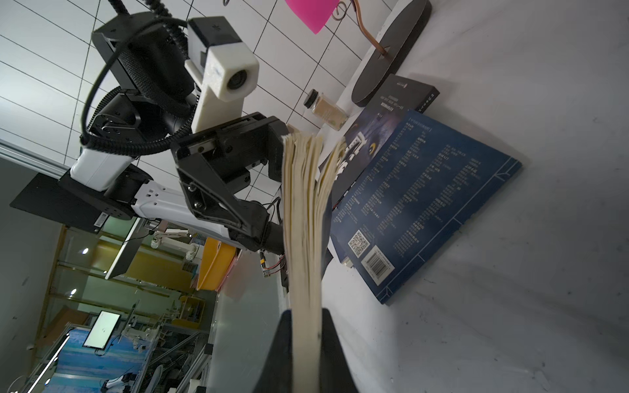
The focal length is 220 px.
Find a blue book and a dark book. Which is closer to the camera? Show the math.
Blue book: pixel (433, 175), depth ≈ 22.9 cm
Dark book: pixel (403, 94), depth ≈ 32.2 cm
Compare the depths: 22.9 < 32.2
Closer to the camera: blue book
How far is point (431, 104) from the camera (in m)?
0.316
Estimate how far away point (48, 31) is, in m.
0.516
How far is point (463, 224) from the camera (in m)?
0.212
